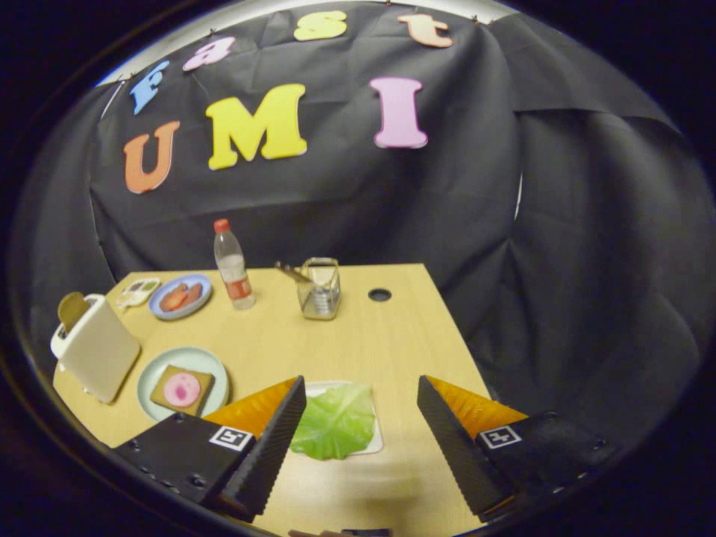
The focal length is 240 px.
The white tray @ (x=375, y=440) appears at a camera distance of 22.9 cm.
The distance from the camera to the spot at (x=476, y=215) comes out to 71.0 cm.
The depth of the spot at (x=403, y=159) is 65.0 cm.
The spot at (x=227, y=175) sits 66.9 cm from the camera.
